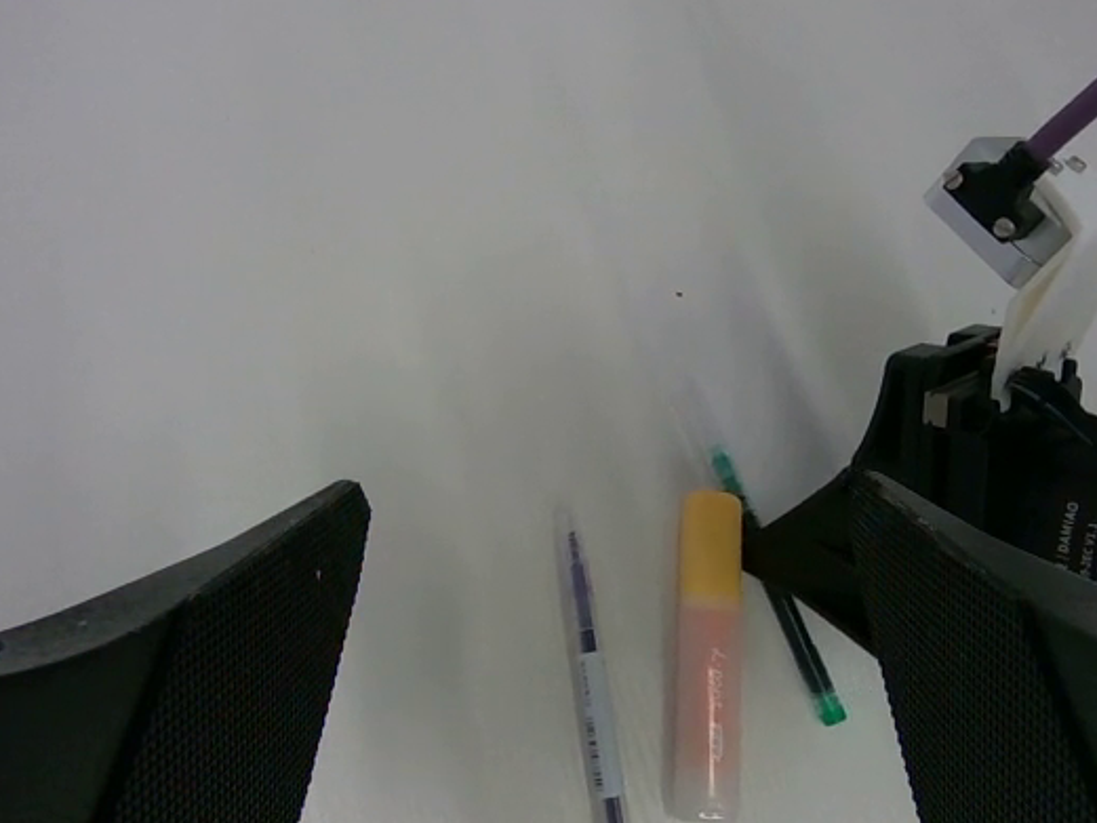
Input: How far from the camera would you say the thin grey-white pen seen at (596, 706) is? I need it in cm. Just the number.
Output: 29.3
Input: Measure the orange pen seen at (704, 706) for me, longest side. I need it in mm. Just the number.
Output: 117
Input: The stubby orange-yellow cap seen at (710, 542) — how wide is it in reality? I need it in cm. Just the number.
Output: 2.4
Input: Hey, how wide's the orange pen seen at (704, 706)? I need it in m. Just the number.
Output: 0.025
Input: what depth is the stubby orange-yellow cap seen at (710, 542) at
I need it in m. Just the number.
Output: 0.316
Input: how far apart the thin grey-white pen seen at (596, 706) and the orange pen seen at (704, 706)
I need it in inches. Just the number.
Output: 1.5
